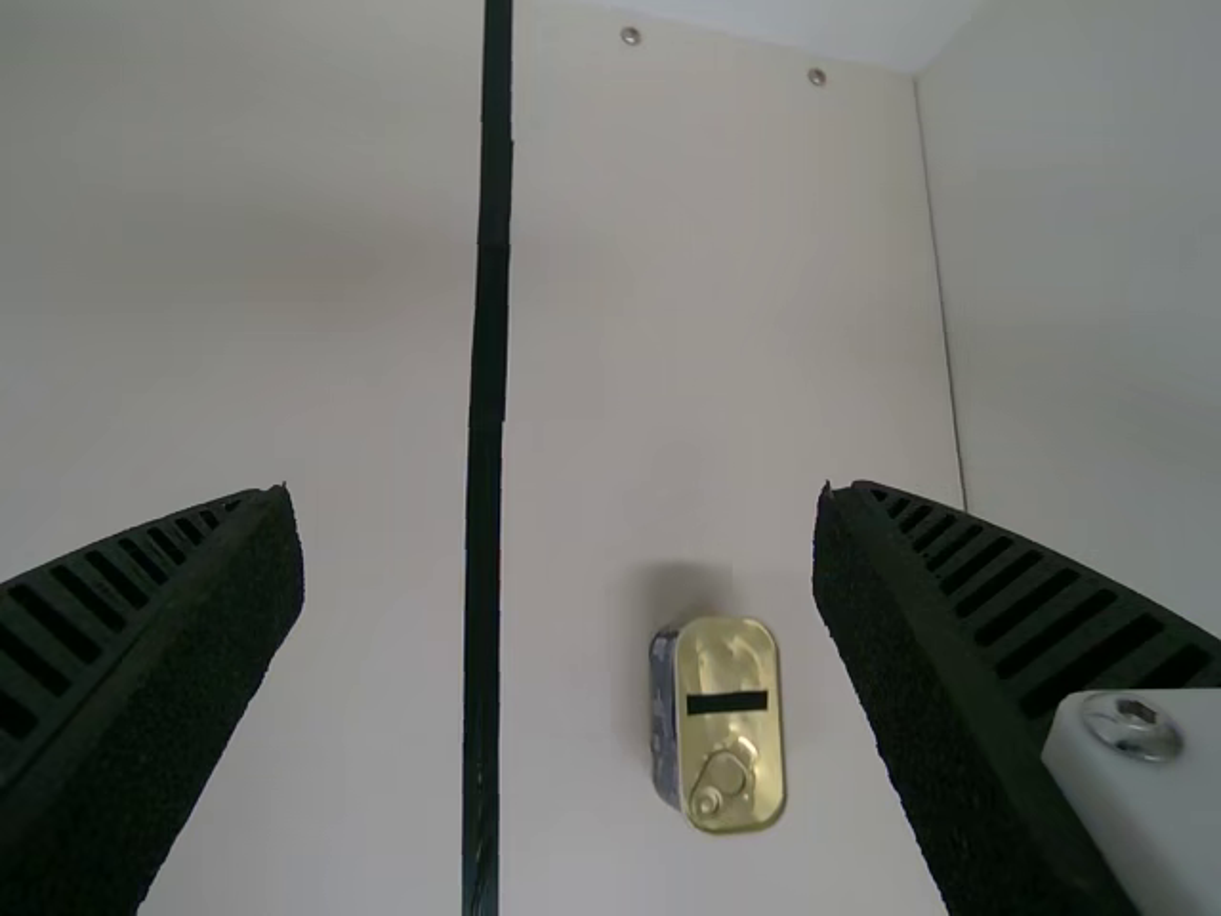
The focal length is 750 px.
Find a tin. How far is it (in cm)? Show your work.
Position in the image: (733, 659)
Opposite edges: (718, 617), (718, 832)
Apparent size = 832 - 617 = 215 px
Physical size ≈ 10.0 cm
Distance = focal length × physical size / apparent size = 750 × 10.0 / 215 = 34.9 cm
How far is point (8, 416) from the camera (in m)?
0.348
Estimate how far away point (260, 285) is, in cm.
39.4
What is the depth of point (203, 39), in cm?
41.6
